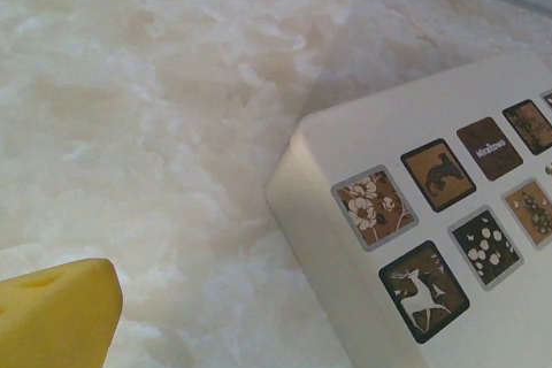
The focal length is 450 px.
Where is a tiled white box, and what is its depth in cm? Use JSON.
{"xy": [495, 346], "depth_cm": 22.5}
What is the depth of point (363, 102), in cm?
27.9
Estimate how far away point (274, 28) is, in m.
0.401
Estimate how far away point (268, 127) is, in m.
0.344
